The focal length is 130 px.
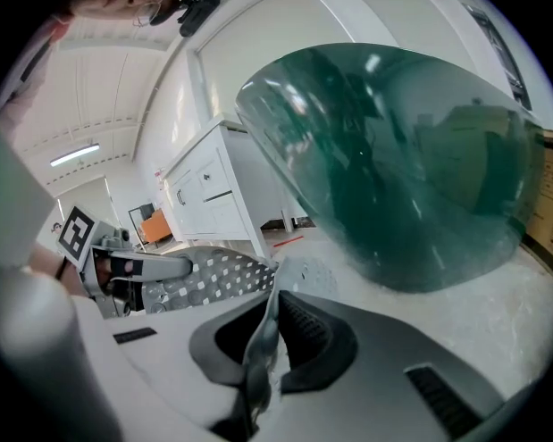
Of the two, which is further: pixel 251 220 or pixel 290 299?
pixel 251 220

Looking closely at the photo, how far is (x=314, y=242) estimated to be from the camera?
2.640 feet

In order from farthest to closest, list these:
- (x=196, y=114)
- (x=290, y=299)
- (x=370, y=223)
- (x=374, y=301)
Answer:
(x=196, y=114), (x=374, y=301), (x=370, y=223), (x=290, y=299)

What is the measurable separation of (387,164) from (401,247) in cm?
19.8

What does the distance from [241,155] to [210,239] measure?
63.7 cm

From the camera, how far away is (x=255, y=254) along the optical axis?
878 millimetres

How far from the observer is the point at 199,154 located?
2.083 feet

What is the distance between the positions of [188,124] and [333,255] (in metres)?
1.939

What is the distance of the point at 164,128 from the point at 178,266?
8.362 feet

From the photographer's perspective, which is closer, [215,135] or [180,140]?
[215,135]

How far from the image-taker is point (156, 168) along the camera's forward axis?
154.1 centimetres

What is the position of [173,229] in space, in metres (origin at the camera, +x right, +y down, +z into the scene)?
(-1.568, 0.119, 1.775)

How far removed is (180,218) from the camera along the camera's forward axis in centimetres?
107.0

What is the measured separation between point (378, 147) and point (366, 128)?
0.118ft

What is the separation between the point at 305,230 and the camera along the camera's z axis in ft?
3.244

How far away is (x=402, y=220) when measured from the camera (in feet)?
0.686

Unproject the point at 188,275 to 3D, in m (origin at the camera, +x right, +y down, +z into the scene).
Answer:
(-0.119, 0.074, 0.158)

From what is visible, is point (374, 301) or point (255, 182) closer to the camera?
point (374, 301)

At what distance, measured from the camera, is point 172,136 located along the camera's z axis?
4.729ft

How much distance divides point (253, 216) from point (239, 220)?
0.077 meters

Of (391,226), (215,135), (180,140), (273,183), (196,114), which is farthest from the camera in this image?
(180,140)

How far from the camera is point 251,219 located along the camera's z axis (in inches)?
25.77

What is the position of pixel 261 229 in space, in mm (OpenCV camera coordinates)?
(-143, 76, 1264)
